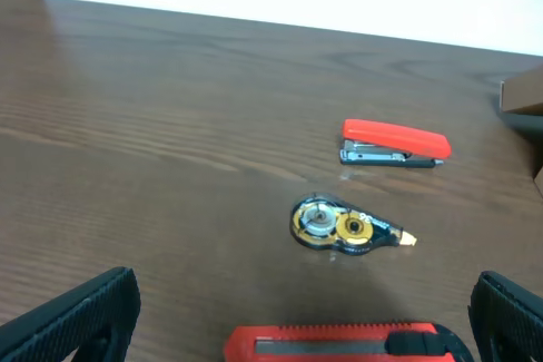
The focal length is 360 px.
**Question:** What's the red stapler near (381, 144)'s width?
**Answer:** 3.8 cm.

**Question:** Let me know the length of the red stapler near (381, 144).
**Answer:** 9.7 cm.

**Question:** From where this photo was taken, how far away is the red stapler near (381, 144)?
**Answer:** 33.4 cm.

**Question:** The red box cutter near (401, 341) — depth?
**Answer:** 21.5 cm.

